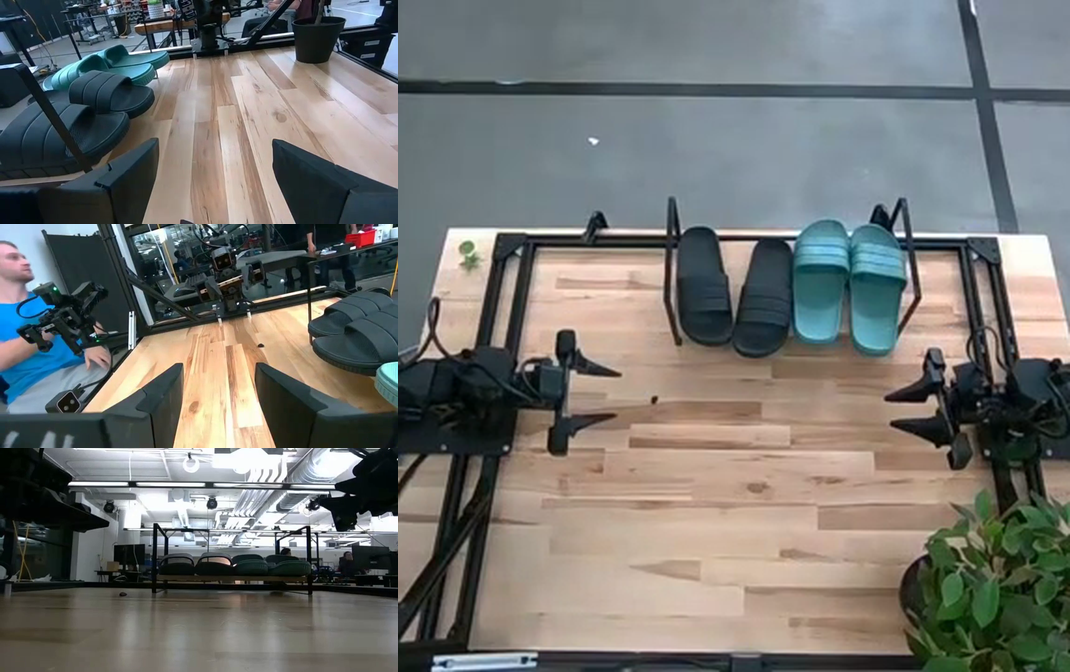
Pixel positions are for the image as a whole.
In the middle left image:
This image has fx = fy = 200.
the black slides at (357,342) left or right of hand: right
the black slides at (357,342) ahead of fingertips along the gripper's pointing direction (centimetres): 17.6
